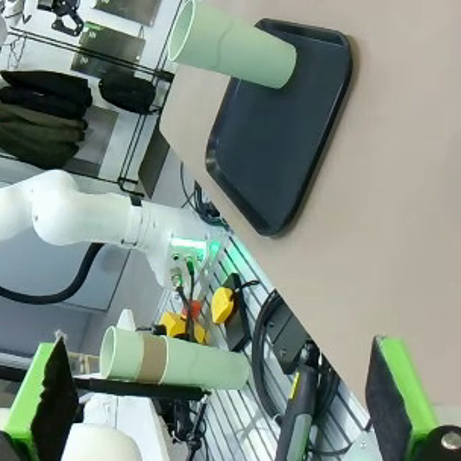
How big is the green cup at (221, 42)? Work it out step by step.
Actual span ≈ 17.3 cm
Edge pixels: (173, 26), (292, 66)
Apparent span = √((292 − 173)² + (66 − 26)²) = 126 px
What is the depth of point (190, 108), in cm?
111.6
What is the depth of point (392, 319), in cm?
44.8
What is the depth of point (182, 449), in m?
1.057
